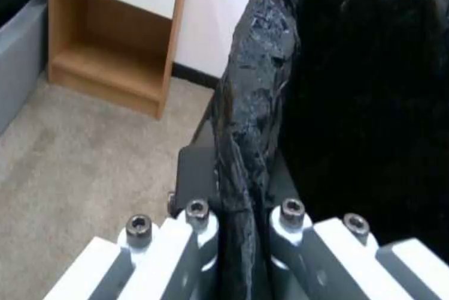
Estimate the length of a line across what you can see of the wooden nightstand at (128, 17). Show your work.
True span ≈ 40.7 cm
Opposite edges: (49, 5), (179, 26)
Span in the image = √((179 - 49)² + (26 - 5)²) = 132 px
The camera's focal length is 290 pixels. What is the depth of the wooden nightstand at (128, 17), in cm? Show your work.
Depth = focal length · true span / span in the image = 290 · 40.7 / 132 = 89.4 cm
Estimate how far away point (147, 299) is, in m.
0.06
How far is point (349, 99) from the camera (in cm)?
19.5
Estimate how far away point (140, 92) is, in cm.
100.8
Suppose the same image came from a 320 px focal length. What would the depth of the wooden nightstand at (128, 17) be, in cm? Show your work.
Depth = focal length · true span / span in the image = 320 · 40.7 / 132 = 98.7 cm
